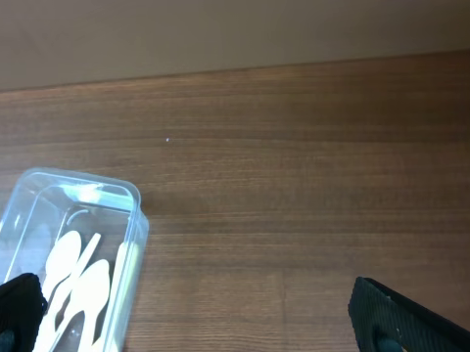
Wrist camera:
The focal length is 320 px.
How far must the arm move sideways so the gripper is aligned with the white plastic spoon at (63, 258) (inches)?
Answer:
From here, 6.4 inches left.
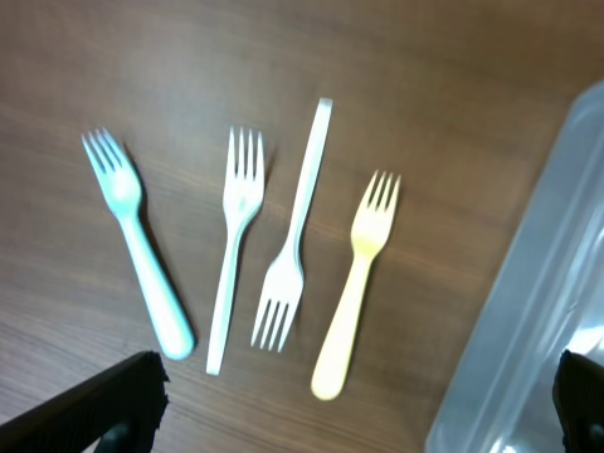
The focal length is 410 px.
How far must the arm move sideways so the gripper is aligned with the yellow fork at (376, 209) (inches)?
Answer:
From here, 0.4 inches right.
